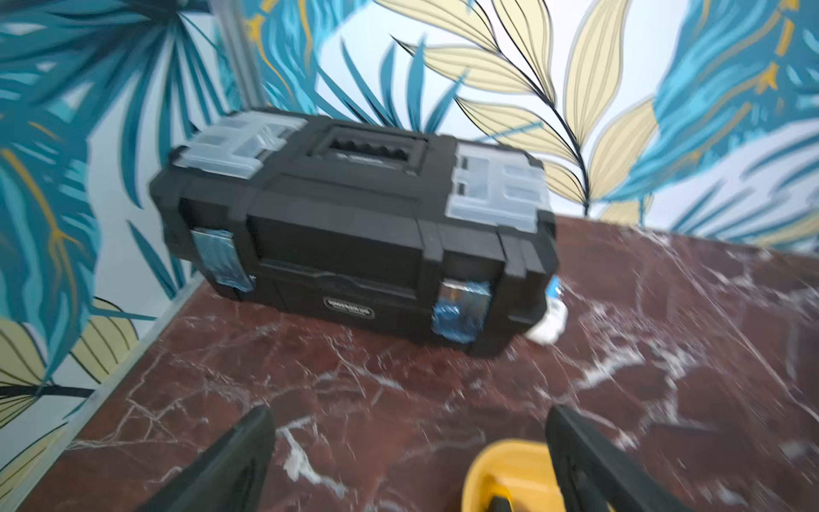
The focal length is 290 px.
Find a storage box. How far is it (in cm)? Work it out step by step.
Pixel: (376, 228)
Opposite edges: (152, 179), (557, 265)
Span in pixels = √((557 − 152)² + (265 − 179)²) = 414 px
Real span ≈ 38.2 cm
Depth = focal length × real span ÷ span in pixels = 290 × 38.2 ÷ 414 = 26.8 cm
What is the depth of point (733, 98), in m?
0.430
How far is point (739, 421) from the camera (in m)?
0.329
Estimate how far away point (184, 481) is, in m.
0.063
